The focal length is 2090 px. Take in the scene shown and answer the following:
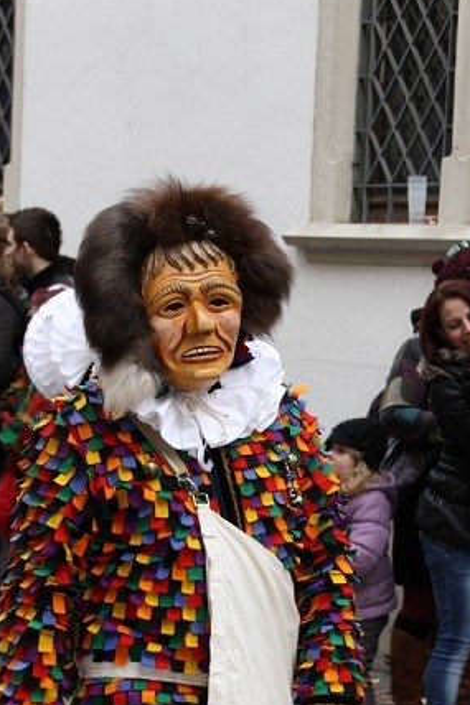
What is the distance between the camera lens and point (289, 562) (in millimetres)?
4404

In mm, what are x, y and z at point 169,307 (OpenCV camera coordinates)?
(-137, -94, 4389)

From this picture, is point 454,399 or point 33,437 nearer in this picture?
point 33,437

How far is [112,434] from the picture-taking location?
4.32 m

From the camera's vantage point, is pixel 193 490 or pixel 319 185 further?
pixel 319 185

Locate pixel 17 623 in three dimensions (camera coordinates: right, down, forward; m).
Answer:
(-0.45, 0.56, 4.30)

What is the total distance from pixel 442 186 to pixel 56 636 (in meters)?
5.57

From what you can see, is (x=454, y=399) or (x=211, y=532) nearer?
(x=211, y=532)

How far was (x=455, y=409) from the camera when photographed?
7.42 metres

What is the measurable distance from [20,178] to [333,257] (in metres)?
2.68

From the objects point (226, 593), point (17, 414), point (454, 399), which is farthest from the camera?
point (17, 414)

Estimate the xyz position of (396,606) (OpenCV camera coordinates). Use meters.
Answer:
(0.64, 1.00, 8.21)

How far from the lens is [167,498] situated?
4.27 metres

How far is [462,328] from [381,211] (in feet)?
8.76

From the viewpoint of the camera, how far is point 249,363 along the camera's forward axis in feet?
14.8

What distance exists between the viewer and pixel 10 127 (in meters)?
12.4

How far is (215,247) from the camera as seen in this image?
4448mm

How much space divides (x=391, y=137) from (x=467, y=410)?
9.57 ft

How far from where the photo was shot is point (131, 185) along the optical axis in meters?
10.9

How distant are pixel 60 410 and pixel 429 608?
159 inches

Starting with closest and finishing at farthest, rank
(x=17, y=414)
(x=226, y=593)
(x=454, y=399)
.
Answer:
(x=226, y=593)
(x=454, y=399)
(x=17, y=414)

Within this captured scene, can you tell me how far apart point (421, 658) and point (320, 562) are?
3890mm

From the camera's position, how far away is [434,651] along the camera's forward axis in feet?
25.3
